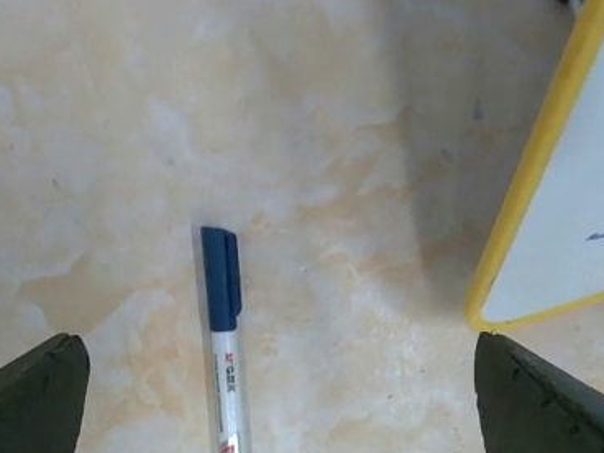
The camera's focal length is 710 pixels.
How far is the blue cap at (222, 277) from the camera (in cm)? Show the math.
Actual size ≈ 4.0 cm
Edge pixels: (218, 229), (227, 330)
Apparent size = √((227 - 218)² + (330 - 229)²) = 101 px
Distance = focal length × actual size / apparent size = 710 × 4.0 / 101 = 28.1 cm
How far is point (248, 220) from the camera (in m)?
0.29
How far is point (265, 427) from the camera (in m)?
0.29
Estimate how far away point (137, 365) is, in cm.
27.9
